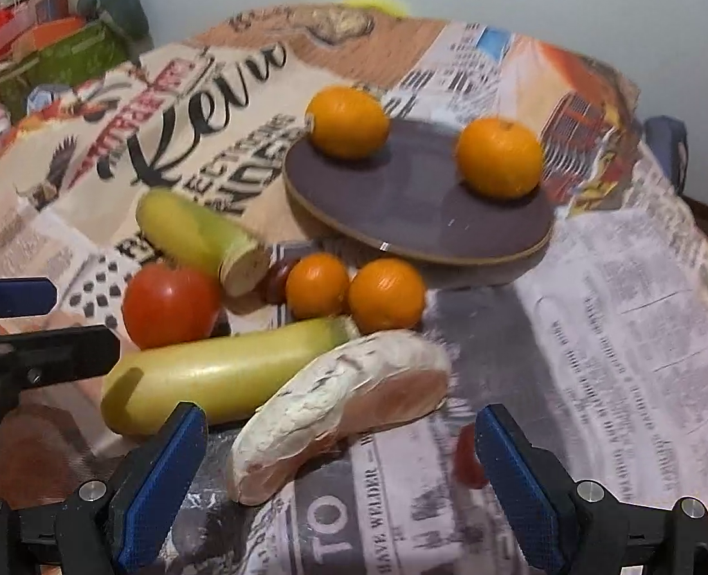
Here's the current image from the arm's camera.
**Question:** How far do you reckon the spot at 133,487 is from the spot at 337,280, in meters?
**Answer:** approximately 0.138 meters

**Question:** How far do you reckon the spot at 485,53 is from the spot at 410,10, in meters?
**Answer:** approximately 0.857 meters

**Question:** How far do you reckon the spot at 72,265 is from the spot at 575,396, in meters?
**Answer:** approximately 0.321 meters

